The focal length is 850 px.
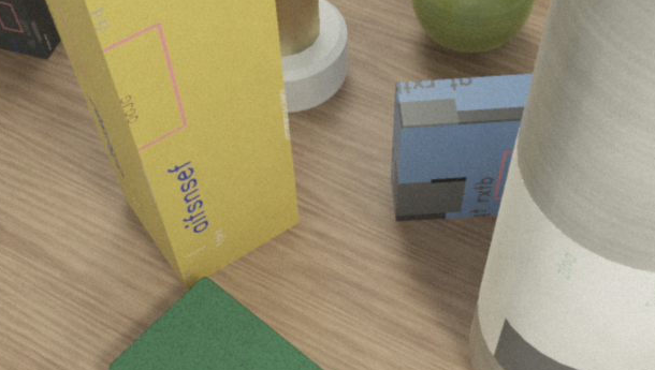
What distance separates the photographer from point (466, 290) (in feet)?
1.427

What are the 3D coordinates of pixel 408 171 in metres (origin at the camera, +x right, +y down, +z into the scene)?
(0.040, -0.007, 0.422)

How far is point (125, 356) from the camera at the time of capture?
39.3 centimetres

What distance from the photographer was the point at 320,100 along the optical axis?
0.503 metres

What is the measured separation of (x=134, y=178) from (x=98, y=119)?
1.35 inches

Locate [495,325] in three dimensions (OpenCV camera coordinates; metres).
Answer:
(0.070, 0.058, 0.355)

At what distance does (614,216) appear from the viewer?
0.817 ft

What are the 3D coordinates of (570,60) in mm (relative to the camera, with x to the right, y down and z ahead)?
(64, -33, 228)

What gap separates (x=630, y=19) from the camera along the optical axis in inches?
8.10

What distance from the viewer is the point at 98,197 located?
47.6 centimetres

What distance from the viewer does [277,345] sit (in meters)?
0.394

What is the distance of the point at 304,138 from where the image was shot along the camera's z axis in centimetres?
49.5

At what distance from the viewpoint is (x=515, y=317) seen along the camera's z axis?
33.2 cm
